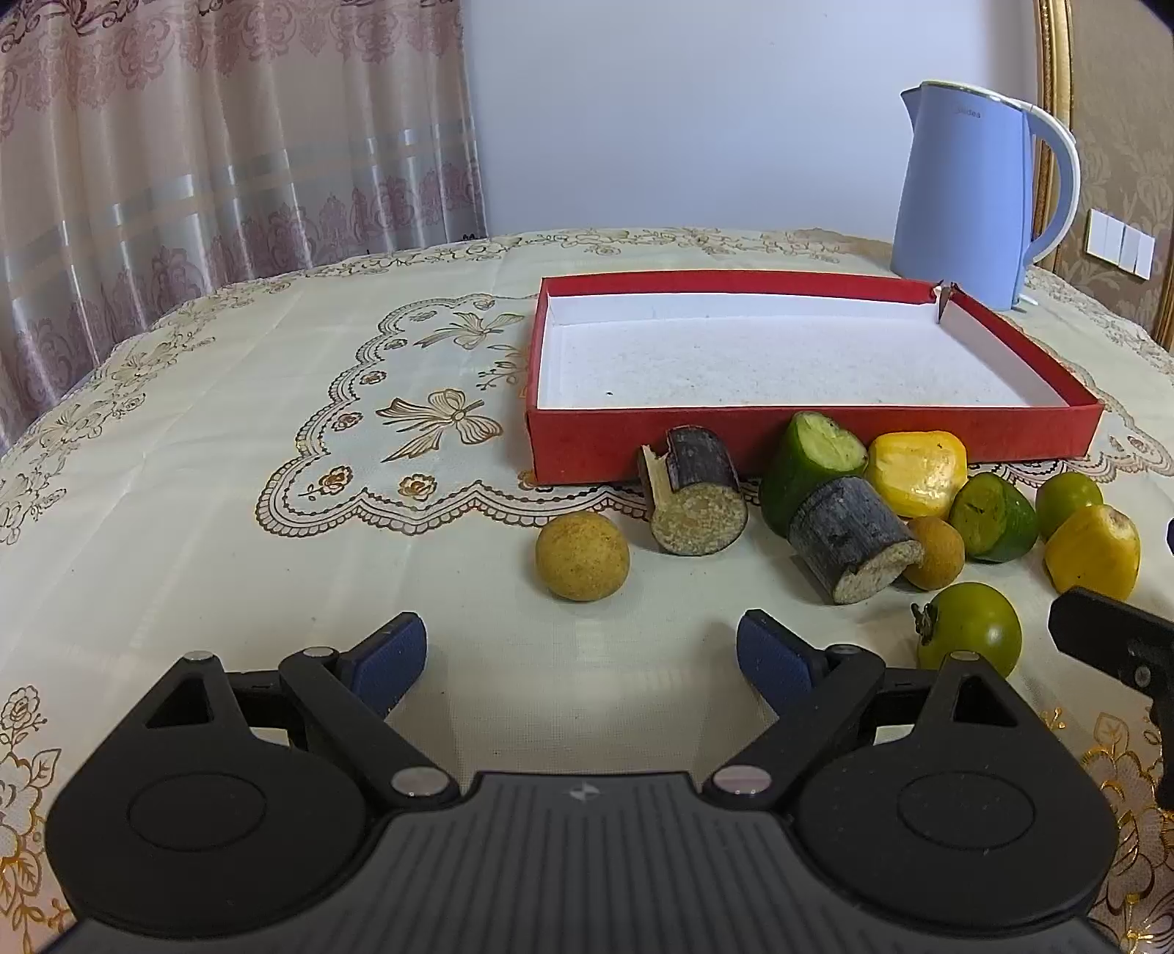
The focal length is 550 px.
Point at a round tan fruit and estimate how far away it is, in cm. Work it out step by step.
Position in the image: (582, 556)
Endpoints: (535, 556), (629, 556)
Apparent size = 629 - 535 = 94 px
Physical size ≈ 2.9 cm
Depth = focal length · physical size / apparent size = 550 · 2.9 / 94 = 17.0 cm
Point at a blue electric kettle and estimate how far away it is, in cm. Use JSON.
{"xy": [969, 191], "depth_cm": 37.4}
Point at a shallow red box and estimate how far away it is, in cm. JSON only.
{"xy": [783, 355], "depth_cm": 30.9}
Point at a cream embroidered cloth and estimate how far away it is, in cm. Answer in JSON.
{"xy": [257, 441], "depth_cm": 26.8}
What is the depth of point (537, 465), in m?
0.215
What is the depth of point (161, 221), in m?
0.588
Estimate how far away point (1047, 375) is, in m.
0.249
